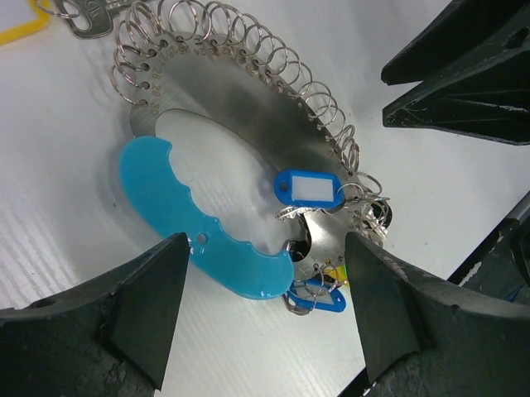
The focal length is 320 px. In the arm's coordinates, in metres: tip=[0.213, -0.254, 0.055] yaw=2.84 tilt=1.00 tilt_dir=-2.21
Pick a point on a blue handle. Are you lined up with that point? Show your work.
Blue handle: at (254, 275)
Spot straight below the gripper: (239, 235)
Offset right in the picture ≈ 0.007 m
Offset up in the picture ≈ -0.022 m
Picture right, in the arm's axes = (cos(yaw), sin(yaw)) = (cos(2.84), sin(2.84)) = (-0.955, 0.297)
Picture up, in the arm's axes = (-sin(yaw), cos(yaw)) = (-0.297, -0.955)
Move = offset right · picture right + offset up · picture up = 0.007 · (-0.955, 0.297) + (-0.022) · (-0.297, -0.955) = (0.000, 0.023) m
New position = tip + move = (0.213, -0.254) + (0.000, 0.023) = (0.213, -0.231) m
Distance to move = √(0.000² + 0.023²) = 0.023 m
Lined up (within 0.02 m)? 0.023 ≥ 0.02, so no
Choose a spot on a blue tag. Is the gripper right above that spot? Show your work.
Blue tag: at (299, 188)
Spot straight below the gripper: (239, 235)
Offset right in the picture ≈ 0.038 m
Offset up in the picture ≈ 0.026 m
Picture right, in the arm's axes = (cos(yaw), sin(yaw)) = (cos(2.84), sin(2.84)) = (-0.955, 0.297)
Picture up, in the arm's axes = (-sin(yaw), cos(yaw)) = (-0.297, -0.955)
Move = offset right · picture right + offset up · picture up = 0.038 · (-0.955, 0.297) + 0.026 · (-0.297, -0.955) = (-0.044, -0.014) m
New position = tip + move = (0.213, -0.254) + (-0.044, -0.014) = (0.169, -0.268) m
Distance to move = √((-0.044)² + (-0.014)²) = 0.046 m
Lined up (within 0.02 m)? 0.046 ≥ 0.02, so no
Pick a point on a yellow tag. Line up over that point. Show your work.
Yellow tag: at (22, 18)
Spot straight below the gripper: (239, 235)
Offset right in the picture ≈ -0.100 m
Offset up in the picture ≈ 0.100 m
Picture right, in the arm's axes = (cos(yaw), sin(yaw)) = (cos(2.84), sin(2.84)) = (-0.955, 0.297)
Picture up, in the arm's axes = (-sin(yaw), cos(yaw)) = (-0.297, -0.955)
Move = offset right · picture right + offset up · picture up = -0.100 · (-0.955, 0.297) + 0.100 · (-0.297, -0.955) = (0.066, -0.125) m
New position = tip + move = (0.213, -0.254) + (0.066, -0.125) = (0.279, -0.379) m
Distance to move = √(0.066² + (-0.125)²) = 0.141 m
Lined up before moving (within 0.02 m)? 0.141 ≥ 0.02, so no
